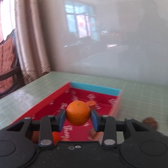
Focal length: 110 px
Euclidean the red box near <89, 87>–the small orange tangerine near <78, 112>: 19.0 cm.
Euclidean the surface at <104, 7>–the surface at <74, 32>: 20.1 cm.
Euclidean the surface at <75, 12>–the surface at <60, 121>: 52.5 cm.
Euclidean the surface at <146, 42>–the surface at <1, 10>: 209.6 cm.
